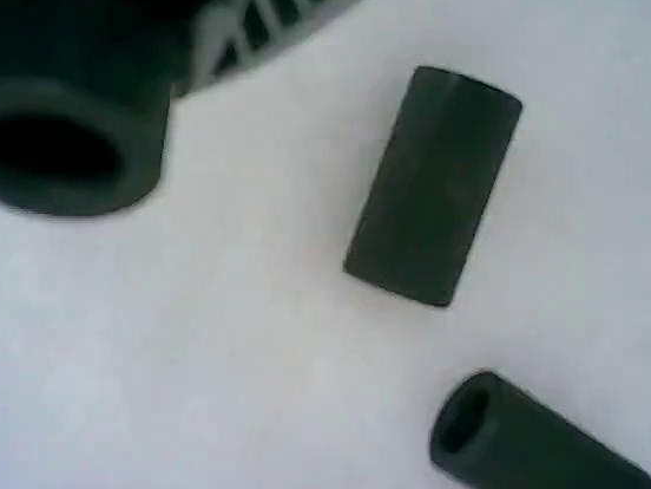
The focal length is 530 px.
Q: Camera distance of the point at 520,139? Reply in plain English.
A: 20.6 cm.
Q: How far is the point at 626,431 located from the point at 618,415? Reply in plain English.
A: ~0.6 cm
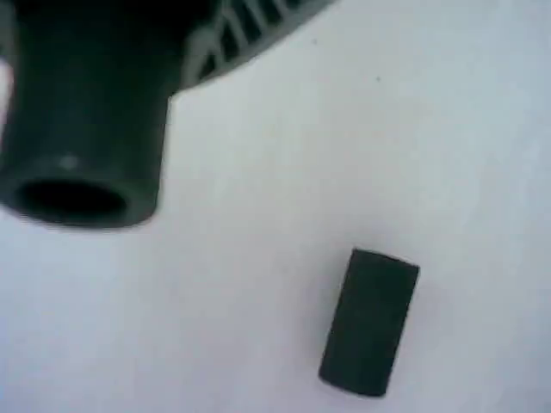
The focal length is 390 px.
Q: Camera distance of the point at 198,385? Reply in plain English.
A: 22.7 cm.
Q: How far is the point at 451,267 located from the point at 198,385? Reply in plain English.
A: ~15.9 cm
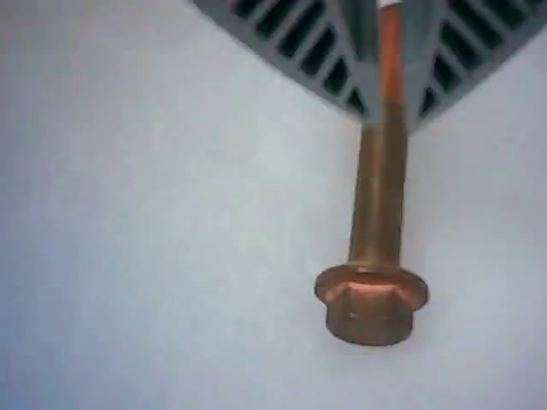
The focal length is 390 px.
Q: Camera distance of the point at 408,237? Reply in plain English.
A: 17.0 cm.
